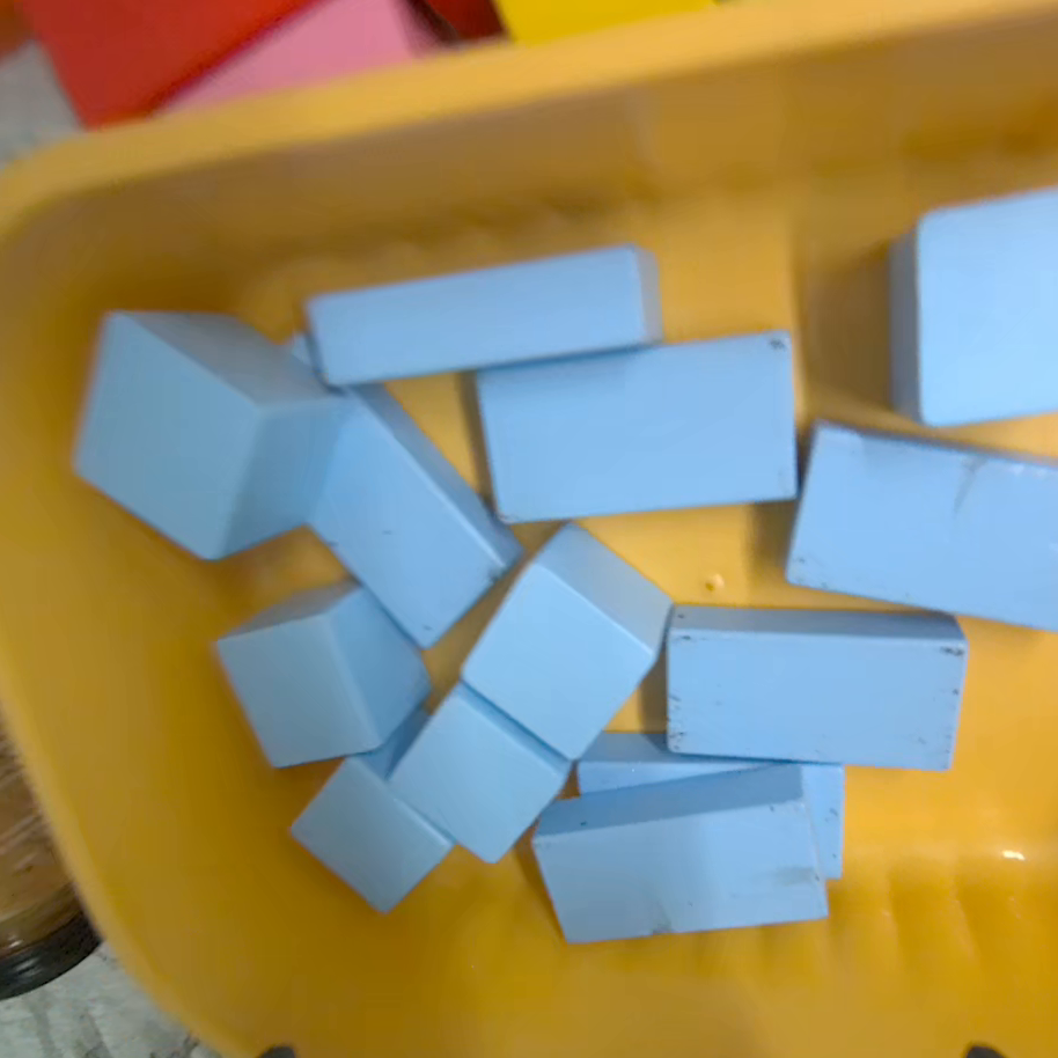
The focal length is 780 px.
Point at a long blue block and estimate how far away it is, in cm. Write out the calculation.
Pixel: (785, 682)
Edges: (666, 676), (961, 693)
Size in the image = sqrt((961 - 666)**2 + (693 - 676)**2) = 295 px
True size ~ 5.9 cm
Distance from the camera = focal length * true size / size in the image = 780 * 5.9 / 295 = 15.6 cm
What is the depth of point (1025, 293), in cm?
11.7
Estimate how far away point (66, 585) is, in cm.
13.8
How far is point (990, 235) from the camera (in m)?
0.115
